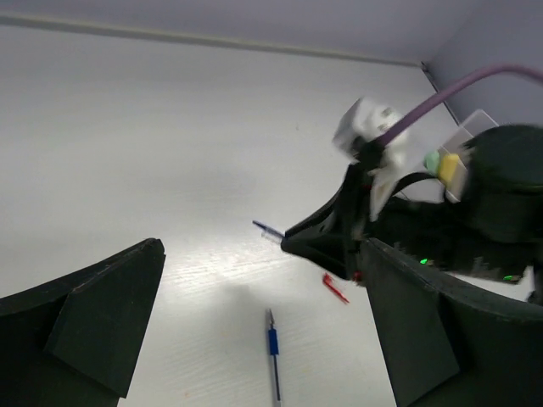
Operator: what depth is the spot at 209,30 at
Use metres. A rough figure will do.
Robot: 0.61
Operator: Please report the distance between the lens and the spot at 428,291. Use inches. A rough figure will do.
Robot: 3
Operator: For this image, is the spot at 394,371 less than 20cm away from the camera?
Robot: yes
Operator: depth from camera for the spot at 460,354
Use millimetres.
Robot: 71
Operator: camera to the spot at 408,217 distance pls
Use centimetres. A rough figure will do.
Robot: 26
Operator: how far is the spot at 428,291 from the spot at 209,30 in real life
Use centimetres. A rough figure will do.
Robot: 65
